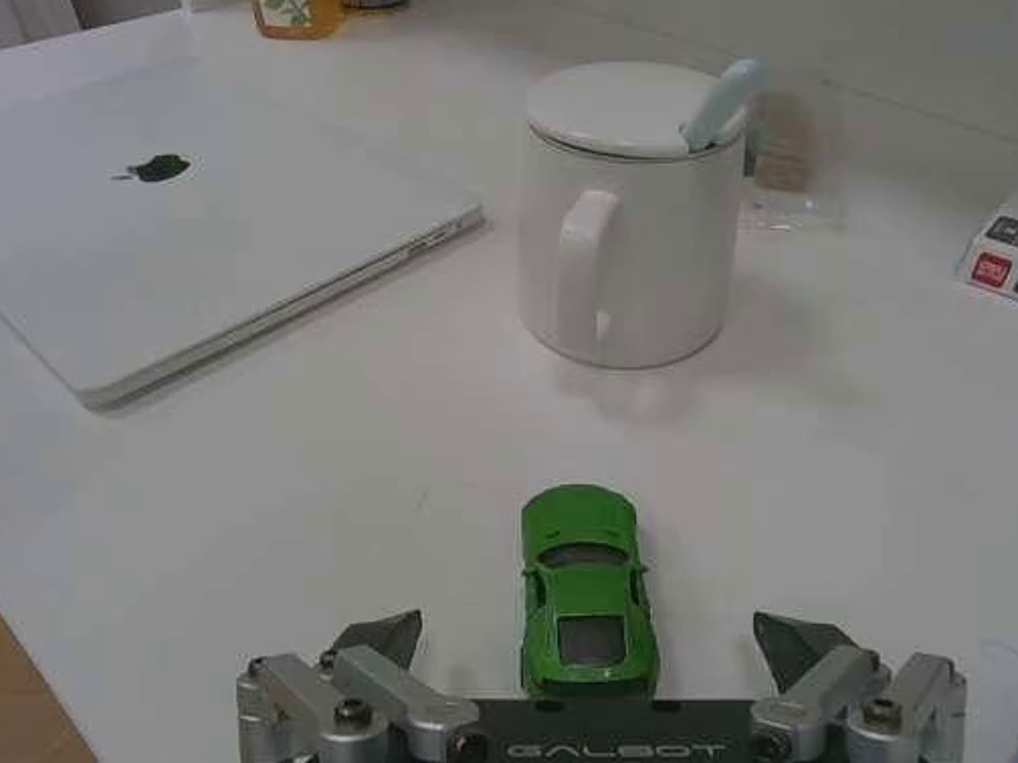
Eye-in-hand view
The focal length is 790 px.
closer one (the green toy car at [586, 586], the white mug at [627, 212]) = green toy car
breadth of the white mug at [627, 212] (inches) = 3.4
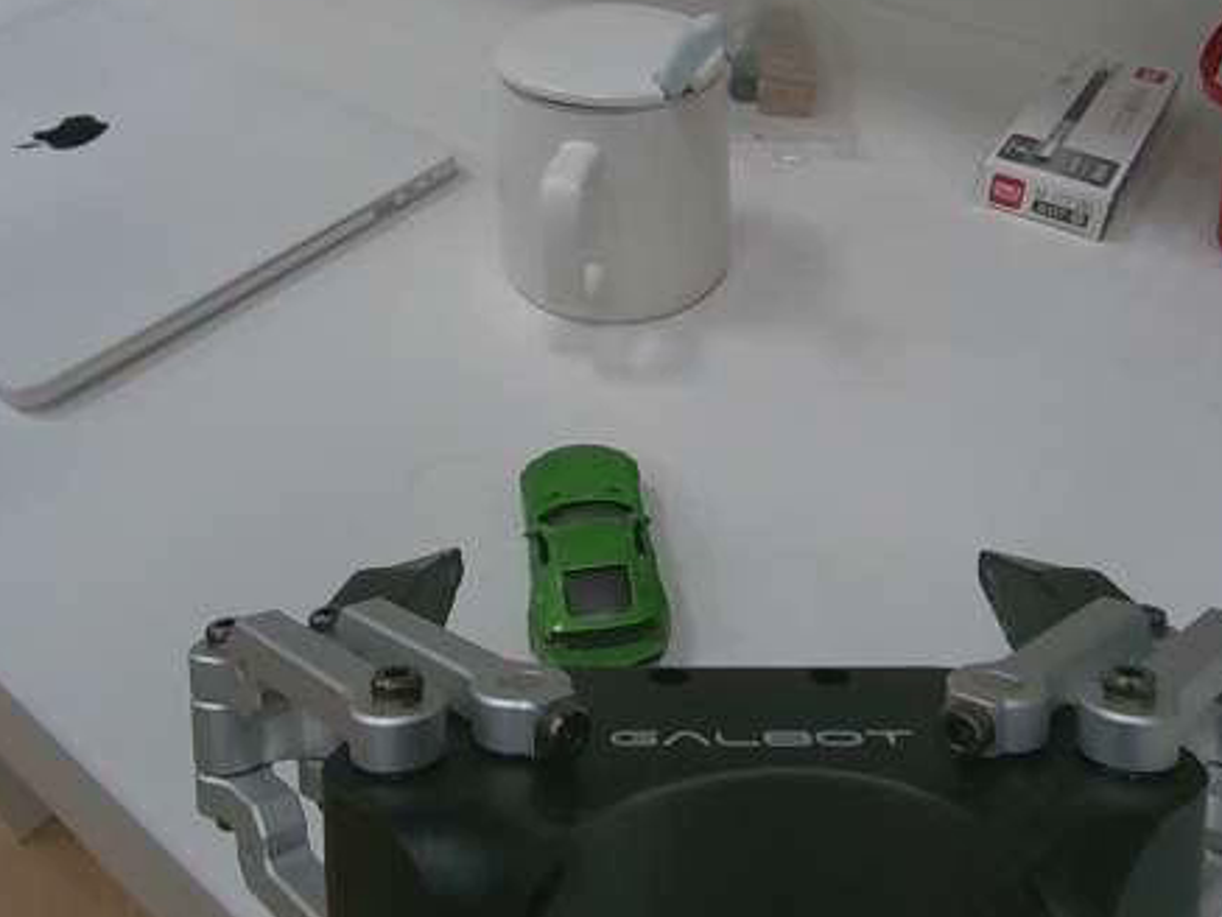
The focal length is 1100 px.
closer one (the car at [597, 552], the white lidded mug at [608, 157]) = car
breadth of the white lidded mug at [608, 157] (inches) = 3.4
